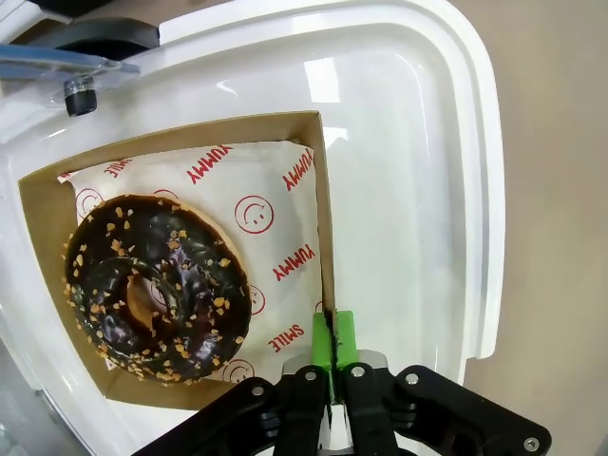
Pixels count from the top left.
The chocolate donut at (156, 284) has a depth from the camera of 131 millimeters.
The direct distance between the surface at (597, 168) and the brown cardboard tray at (320, 204) works out to 169 millimeters.
Along the camera's viewing axis, the brown cardboard tray at (320, 204) is 142 millimeters out.
Taking depth into account, the chocolate donut at (156, 284) and the surface at (370, 109) are 114 millimeters apart.
A string stretched from the surface at (207, 215) to the surface at (544, 402) would measure 285 millimeters.
